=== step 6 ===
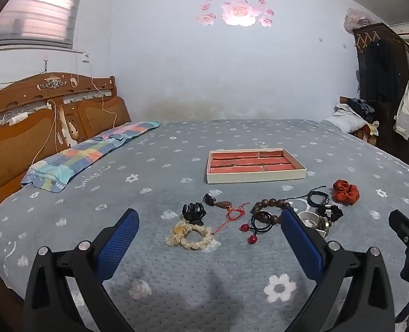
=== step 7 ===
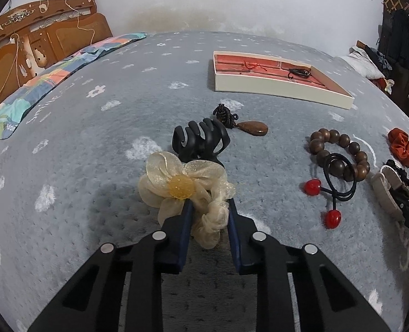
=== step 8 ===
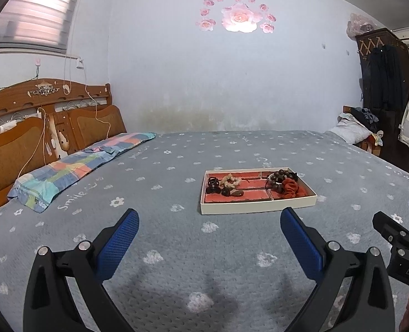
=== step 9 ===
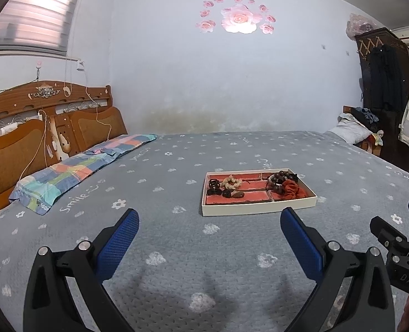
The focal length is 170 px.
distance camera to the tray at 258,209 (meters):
0.43
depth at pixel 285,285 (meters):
0.21
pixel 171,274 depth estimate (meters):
0.26
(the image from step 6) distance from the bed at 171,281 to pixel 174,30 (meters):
2.03
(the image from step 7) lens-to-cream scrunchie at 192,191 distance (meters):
0.11
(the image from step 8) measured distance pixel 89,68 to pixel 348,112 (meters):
2.85
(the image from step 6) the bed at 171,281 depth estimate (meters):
0.22
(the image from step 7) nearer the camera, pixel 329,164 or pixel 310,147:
pixel 329,164
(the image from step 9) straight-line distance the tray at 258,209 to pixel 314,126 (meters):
1.67
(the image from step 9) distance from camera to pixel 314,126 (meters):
1.59
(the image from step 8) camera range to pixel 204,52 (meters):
1.43
